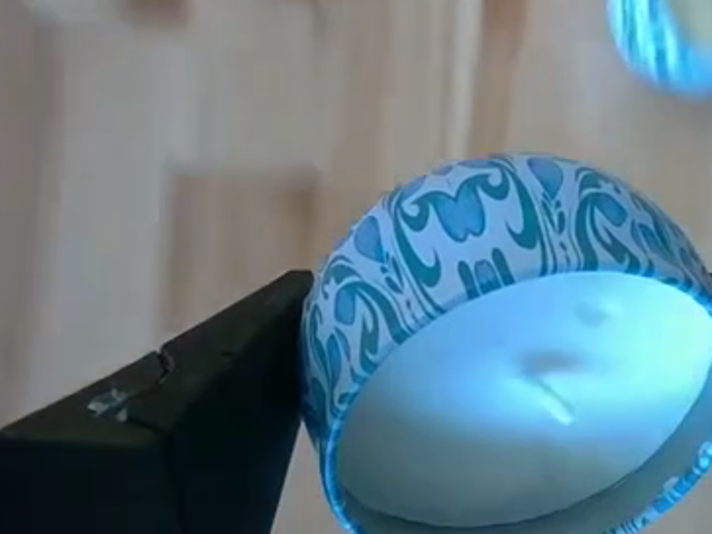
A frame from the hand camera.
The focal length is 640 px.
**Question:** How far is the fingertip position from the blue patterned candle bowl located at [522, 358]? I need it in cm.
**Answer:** 2.0

